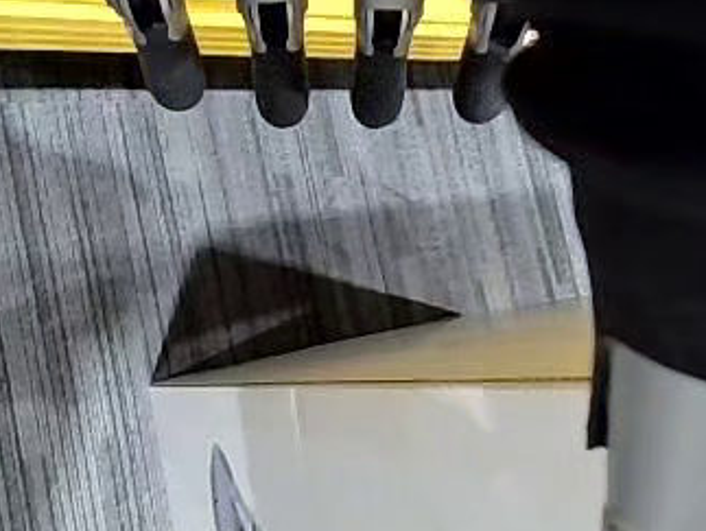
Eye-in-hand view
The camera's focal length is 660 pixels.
Given point (x=280, y=462) and point (x=121, y=278), the farther one from the lens is point (x=121, y=278).
A straight line from point (x=280, y=462) to point (x=121, y=278) would be 30.0 cm long.
Point (x=99, y=16) and point (x=486, y=486) are 35.8 cm apart.
From where the picture was taken, point (x=641, y=274) is about 5.8 cm away.
The estimated depth of point (x=99, y=16) from the camera is 40.2 cm.
